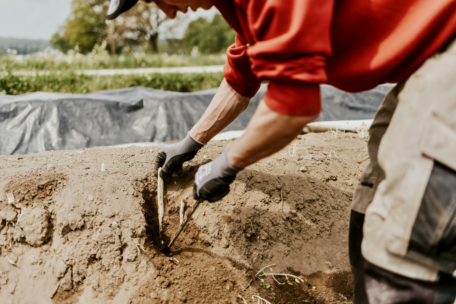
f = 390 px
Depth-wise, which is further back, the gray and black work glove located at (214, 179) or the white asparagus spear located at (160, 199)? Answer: The white asparagus spear.
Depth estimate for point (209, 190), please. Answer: 93.2 centimetres.
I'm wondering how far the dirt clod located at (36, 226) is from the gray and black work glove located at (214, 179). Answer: 60.4 centimetres.
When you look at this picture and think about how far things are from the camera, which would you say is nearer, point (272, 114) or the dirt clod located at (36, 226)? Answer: Point (272, 114).
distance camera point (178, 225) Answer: 131.3 centimetres.
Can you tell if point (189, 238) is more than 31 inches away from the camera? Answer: Yes.
